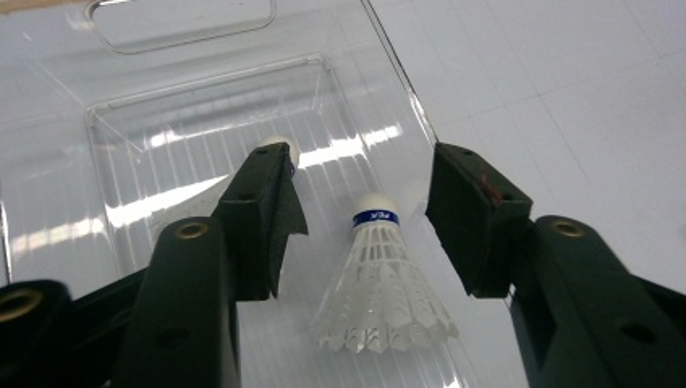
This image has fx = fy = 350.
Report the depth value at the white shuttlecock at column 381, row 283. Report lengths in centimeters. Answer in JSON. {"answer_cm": 15.1}
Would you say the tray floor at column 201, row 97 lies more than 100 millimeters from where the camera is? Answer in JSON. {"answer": true}
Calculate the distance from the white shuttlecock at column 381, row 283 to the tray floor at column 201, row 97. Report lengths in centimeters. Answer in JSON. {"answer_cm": 15.8}
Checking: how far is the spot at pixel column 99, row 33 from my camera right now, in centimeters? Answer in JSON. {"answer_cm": 22.0}
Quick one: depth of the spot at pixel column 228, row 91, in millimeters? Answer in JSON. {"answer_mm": 221}
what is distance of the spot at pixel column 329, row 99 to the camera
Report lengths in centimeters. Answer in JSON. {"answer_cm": 22.9}
